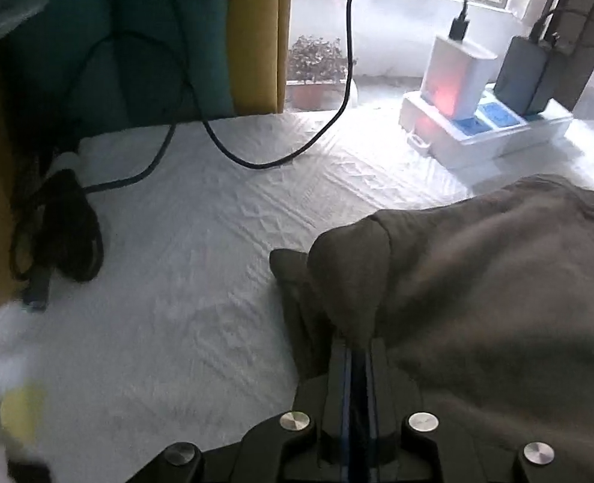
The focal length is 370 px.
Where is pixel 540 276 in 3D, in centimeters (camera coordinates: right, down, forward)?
(12.7, 1.8, 16.3)

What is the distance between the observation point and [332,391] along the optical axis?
89mm

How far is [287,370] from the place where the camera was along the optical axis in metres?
0.158

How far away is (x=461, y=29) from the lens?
0.222m

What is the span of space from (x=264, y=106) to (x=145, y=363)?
206 millimetres

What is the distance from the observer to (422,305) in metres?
0.156

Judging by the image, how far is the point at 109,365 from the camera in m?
0.153

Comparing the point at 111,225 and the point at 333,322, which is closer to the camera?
the point at 333,322

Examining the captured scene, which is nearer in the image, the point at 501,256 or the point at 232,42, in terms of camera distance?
the point at 501,256

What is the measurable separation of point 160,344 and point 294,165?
0.141 meters

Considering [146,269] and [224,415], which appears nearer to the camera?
[224,415]

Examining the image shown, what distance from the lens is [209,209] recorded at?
21.5cm

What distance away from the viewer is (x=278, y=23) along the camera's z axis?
0.216 meters

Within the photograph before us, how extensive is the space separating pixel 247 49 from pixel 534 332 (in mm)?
241

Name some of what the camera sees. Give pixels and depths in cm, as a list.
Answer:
- white quilted tabletop [180,243]: 19.9 cm
- grey-brown garment [510,303]: 15.4 cm

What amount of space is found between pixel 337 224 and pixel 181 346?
0.360 feet

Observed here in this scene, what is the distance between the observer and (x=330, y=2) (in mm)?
1361

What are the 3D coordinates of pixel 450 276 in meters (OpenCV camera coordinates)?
(0.071, 0.016, 0.162)
